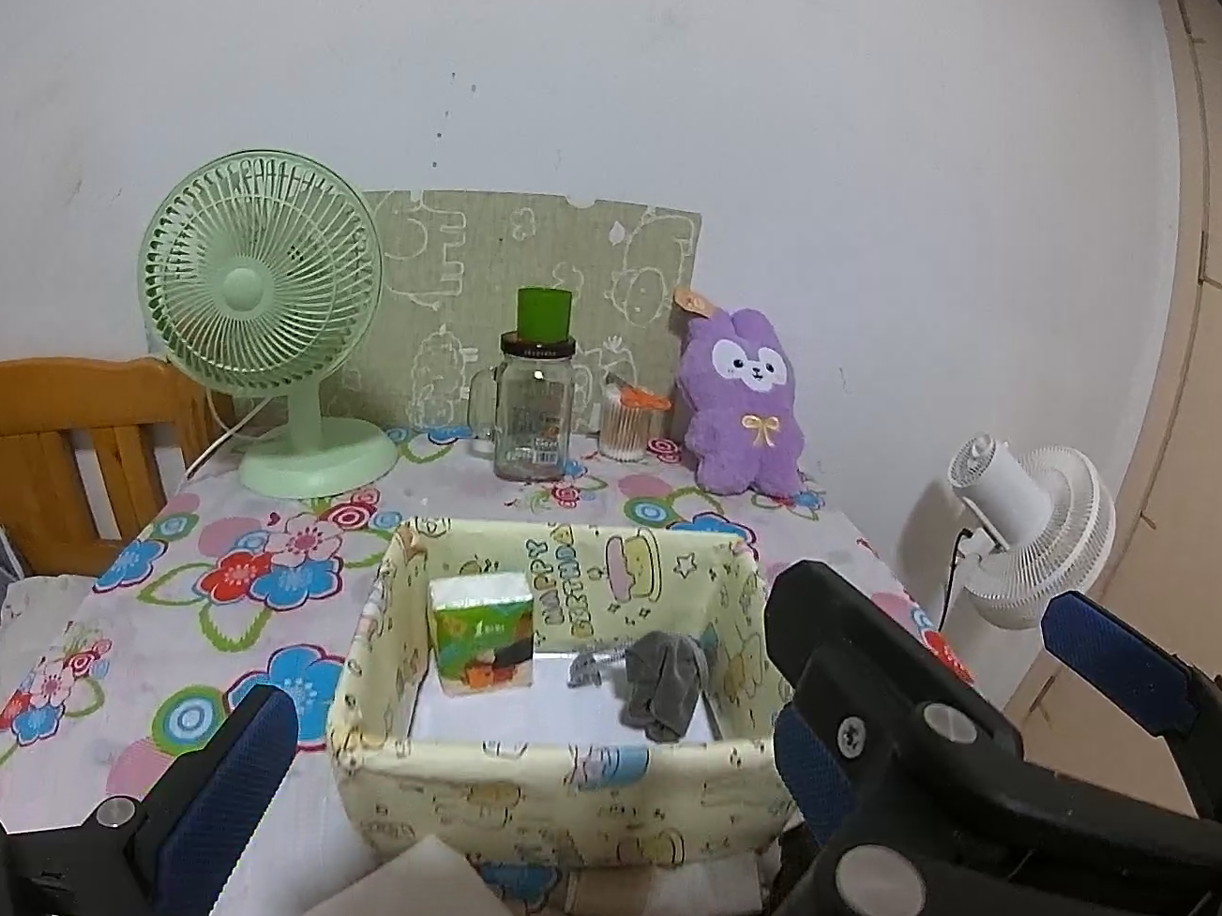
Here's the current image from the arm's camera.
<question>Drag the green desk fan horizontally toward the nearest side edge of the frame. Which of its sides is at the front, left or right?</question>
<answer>left</answer>
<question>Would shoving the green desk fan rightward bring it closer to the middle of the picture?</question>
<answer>yes</answer>
